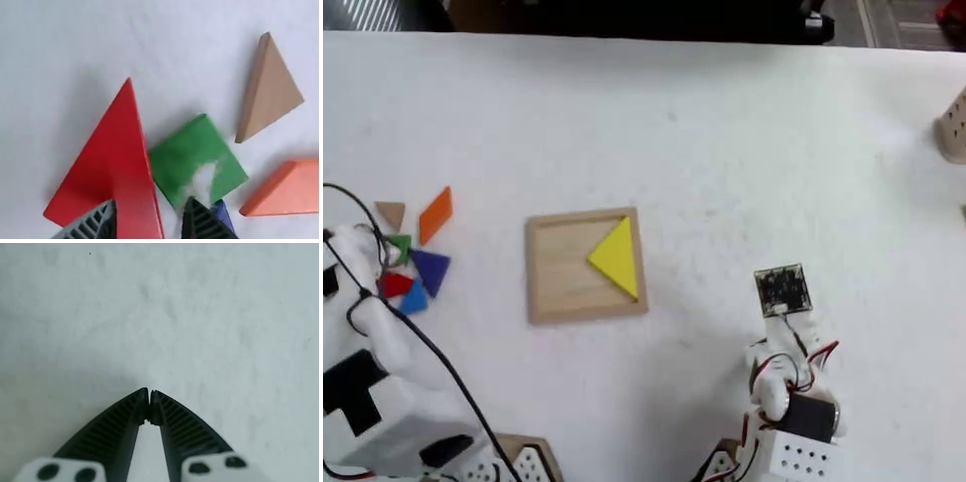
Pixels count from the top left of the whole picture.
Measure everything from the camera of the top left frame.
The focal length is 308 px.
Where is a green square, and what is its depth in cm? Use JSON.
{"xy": [189, 155], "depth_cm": 13.3}
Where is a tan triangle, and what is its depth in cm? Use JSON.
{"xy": [268, 94], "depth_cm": 13.4}
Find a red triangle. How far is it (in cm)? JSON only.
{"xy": [114, 168], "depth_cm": 12.5}
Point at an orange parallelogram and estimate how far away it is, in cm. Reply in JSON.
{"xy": [301, 188], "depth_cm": 14.1}
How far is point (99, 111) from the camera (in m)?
0.135
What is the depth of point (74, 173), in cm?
12.8
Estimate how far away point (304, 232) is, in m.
0.153
